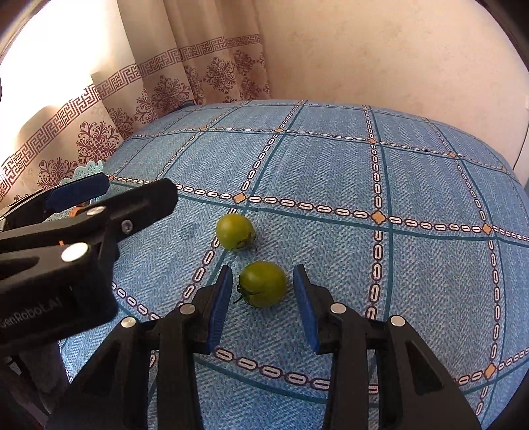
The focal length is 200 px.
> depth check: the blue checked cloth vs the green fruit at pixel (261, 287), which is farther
the blue checked cloth
